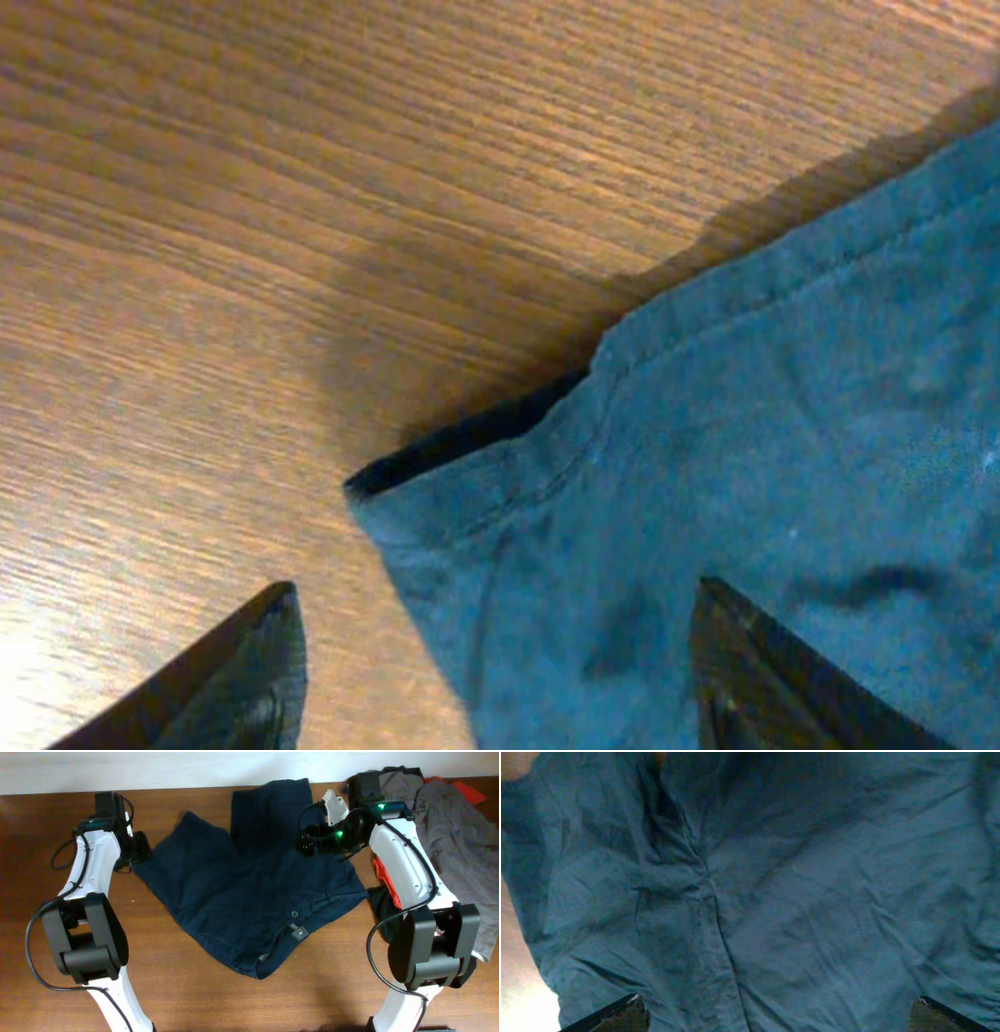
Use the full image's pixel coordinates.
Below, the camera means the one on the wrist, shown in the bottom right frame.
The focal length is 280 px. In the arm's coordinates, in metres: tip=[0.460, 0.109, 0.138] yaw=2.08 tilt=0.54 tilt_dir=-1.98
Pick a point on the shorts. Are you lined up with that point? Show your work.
Shorts: at (797, 899)
Spot straight below the gripper: (839, 947)
Error right in the picture ≈ -0.036 m
Error up in the picture ≈ 0.038 m
Picture right, in the arm's axes = (cos(yaw), sin(yaw)) = (cos(2.08), sin(2.08)) = (-0.487, 0.873)
Picture up, in the arm's axes = (-sin(yaw), cos(yaw)) = (-0.873, -0.487)
Move = error right × picture right + error up × picture up = -0.036 × (-0.487, 0.873) + 0.038 × (-0.873, -0.487) = (-0.016, -0.050) m
Goal = tip + move = (0.460, 0.109) + (-0.016, -0.050) = (0.444, 0.059) m
Length of the move = √((-0.016)² + (-0.050)²) = 0.052 m
Lined up (within 0.02 m)? 0.052 ≥ 0.02, so no
